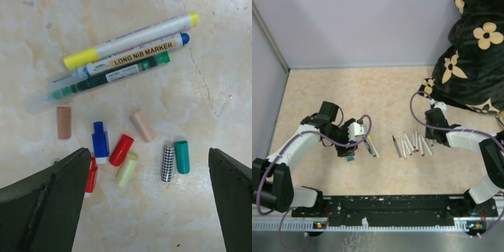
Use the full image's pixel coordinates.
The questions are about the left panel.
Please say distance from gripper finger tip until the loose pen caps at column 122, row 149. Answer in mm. Approx. 70 millimetres
